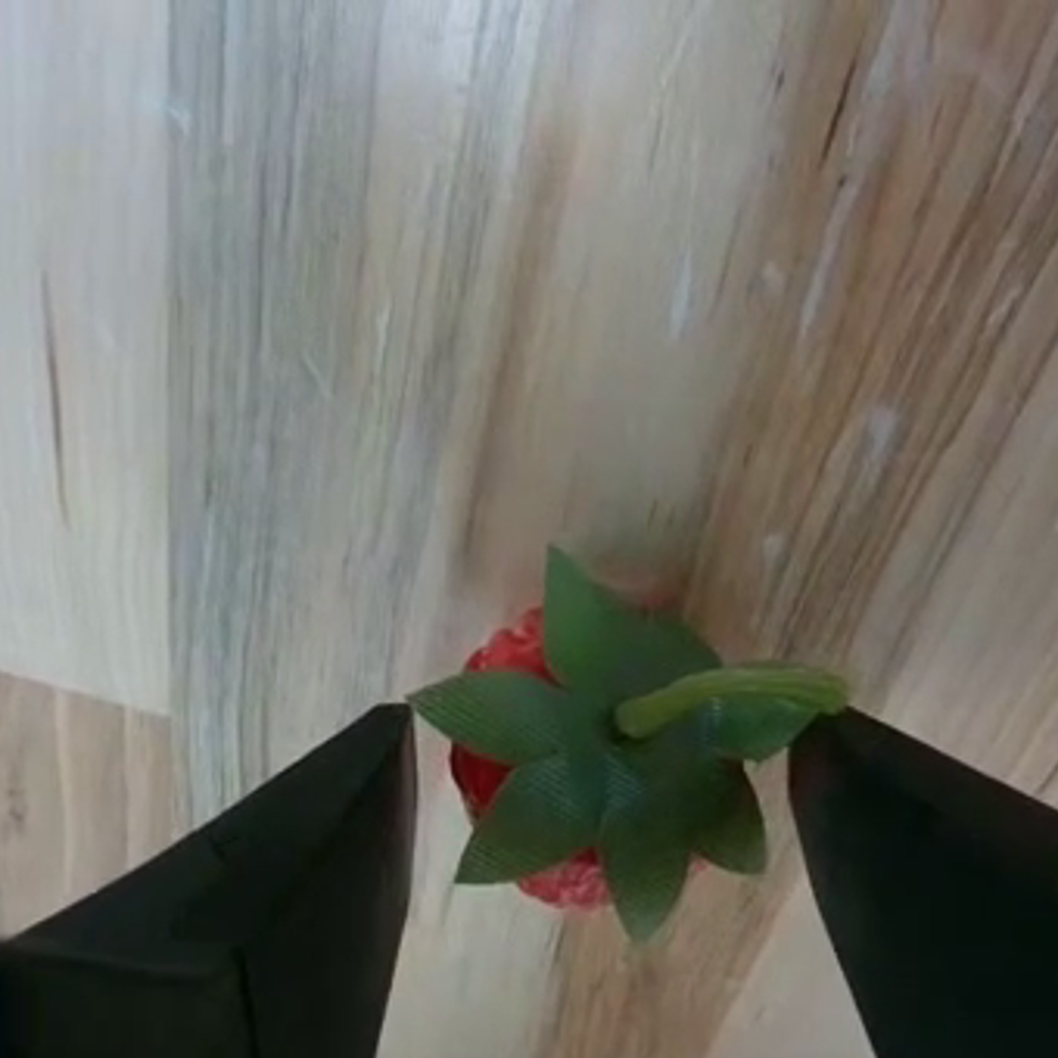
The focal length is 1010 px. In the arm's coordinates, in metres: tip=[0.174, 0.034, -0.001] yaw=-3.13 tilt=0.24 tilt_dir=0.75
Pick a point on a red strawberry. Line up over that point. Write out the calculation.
Red strawberry: at (589, 770)
Where the gripper would land: (598, 746)
Gap right in the picture ≈ -0.001 m
Gap up in the picture ≈ 0.006 m (as if seen from straight overhead; perspective puts the point's pixel below the landing spot)
Picture right, in the arm's axes = (cos(yaw), sin(yaw)) = (cos(-3.13), sin(-3.13)) = (-1.000, -0.012)
Picture up, in the arm's axes = (-sin(yaw), cos(yaw)) = (0.012, -1.000)
Move = gap right * picture right + gap up * picture up = -0.001 * (-1.000, -0.012) + 0.006 * (0.012, -1.000) = (0.001, -0.006) m
Target = tip + move = (0.174, 0.034) + (0.001, -0.006) = (0.175, 0.028) m
Distance to move = sqrt(0.001^2 + (-0.006)^2) = 0.006 m
Lined up before the move (within 0.02 m)? 0.006 < 0.02, so yes
